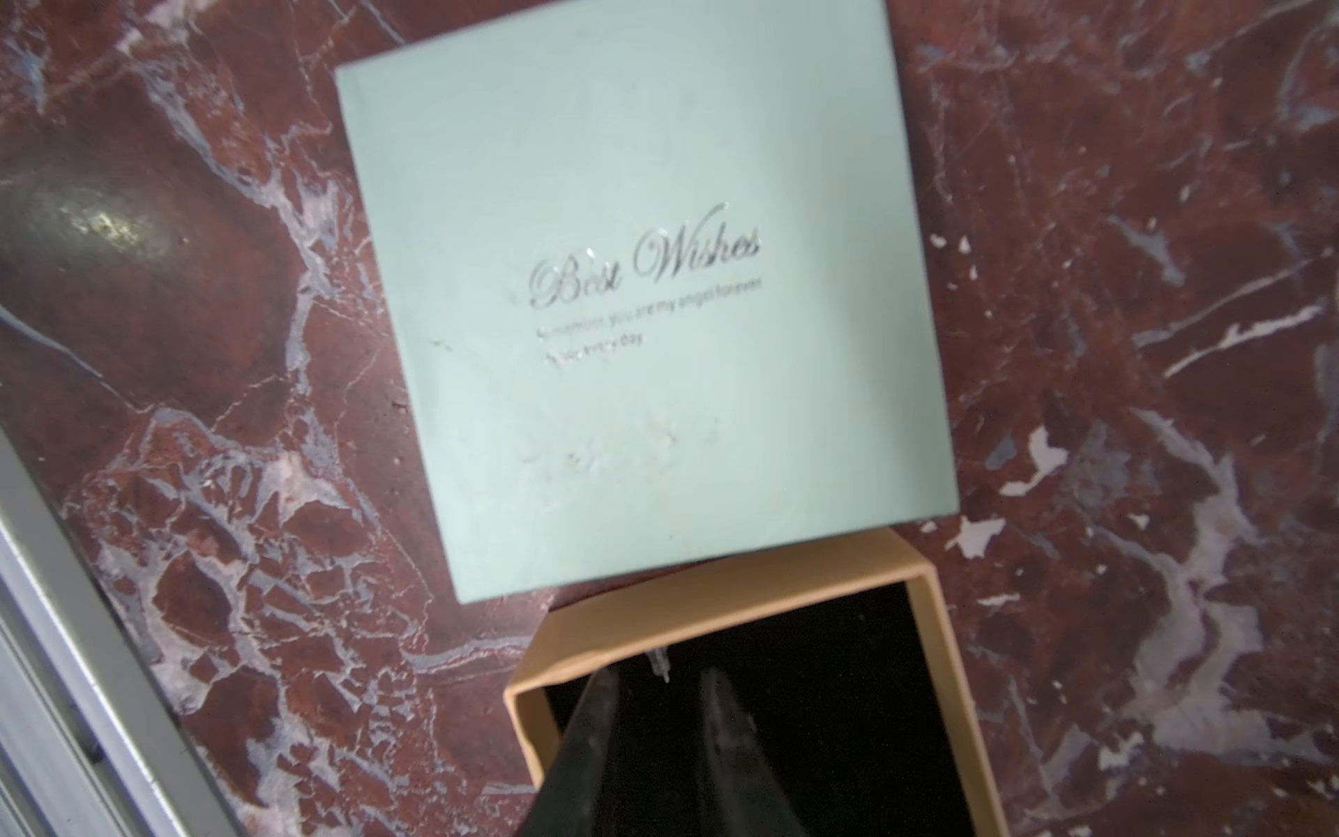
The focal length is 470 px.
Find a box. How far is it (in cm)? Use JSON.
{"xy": [634, 172], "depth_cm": 7.8}
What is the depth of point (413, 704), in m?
0.131
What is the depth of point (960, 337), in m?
0.112
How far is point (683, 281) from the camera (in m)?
0.080
